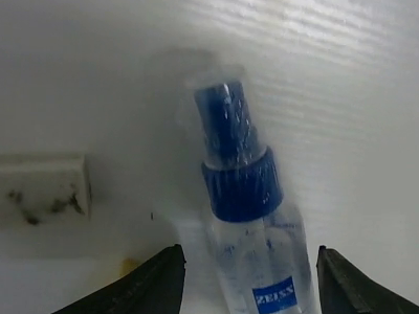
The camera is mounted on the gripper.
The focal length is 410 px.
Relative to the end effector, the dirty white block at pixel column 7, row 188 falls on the left.
